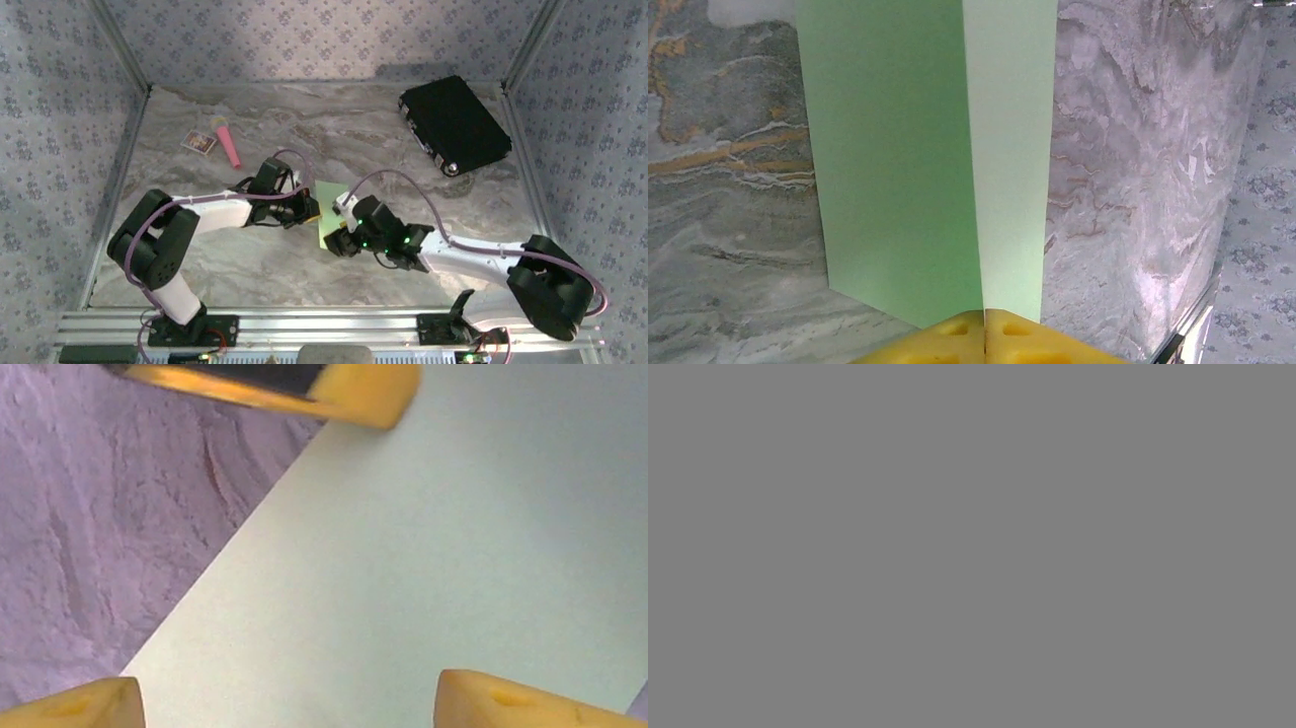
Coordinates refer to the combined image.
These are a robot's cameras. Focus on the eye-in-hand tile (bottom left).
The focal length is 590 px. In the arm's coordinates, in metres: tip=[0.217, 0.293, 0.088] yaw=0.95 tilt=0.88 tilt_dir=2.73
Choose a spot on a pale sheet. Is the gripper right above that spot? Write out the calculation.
Pale sheet: at (477, 510)
Going straight down, the gripper lands at: (353, 714)
Gap right in the image ≈ 0.039 m
Gap up in the image ≈ 0.051 m
Image right, in the arm's axes = (cos(yaw), sin(yaw)) = (cos(0.95), sin(0.95)) = (0.582, 0.813)
Image up, in the arm's axes = (-sin(yaw), cos(yaw)) = (-0.813, 0.582)
Move = gap right × image right + gap up × image up = 0.039 × (0.582, 0.813) + 0.051 × (-0.813, 0.582) = (-0.019, 0.061) m
Goal = tip + move = (0.217, 0.293) + (-0.019, 0.061) = (0.198, 0.354) m
Length of the move = √((-0.019)² + 0.061²) = 0.064 m
Lined up (within 0.02 m)? 0.064 ≥ 0.02, so no
